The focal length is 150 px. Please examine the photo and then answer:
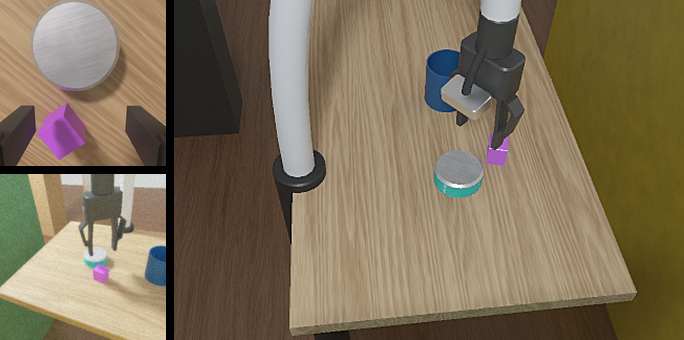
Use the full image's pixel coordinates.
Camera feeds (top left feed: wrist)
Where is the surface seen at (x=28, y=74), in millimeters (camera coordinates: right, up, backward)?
(-65, 10, -179)

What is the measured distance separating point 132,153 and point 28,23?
207 millimetres

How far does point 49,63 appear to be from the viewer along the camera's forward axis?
0.466 ft

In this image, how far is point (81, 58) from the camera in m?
0.142

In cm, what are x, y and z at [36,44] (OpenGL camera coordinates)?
(-4.3, 3.6, -13.8)

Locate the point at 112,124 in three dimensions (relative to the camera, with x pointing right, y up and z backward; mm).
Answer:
(37, -53, -194)

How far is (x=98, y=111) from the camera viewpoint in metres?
0.190

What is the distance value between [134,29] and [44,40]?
0.101 metres

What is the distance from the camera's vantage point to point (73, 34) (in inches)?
5.39

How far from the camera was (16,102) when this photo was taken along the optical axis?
0.609 ft

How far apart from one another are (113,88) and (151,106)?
53 mm

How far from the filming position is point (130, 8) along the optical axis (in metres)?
0.166

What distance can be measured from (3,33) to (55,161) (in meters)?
0.173

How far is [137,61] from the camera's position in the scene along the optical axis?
0.178 metres

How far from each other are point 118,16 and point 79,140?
138mm

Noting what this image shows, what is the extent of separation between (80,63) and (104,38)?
3.1cm

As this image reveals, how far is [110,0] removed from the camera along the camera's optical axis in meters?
0.164

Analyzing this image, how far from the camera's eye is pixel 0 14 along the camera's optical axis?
0.541 ft
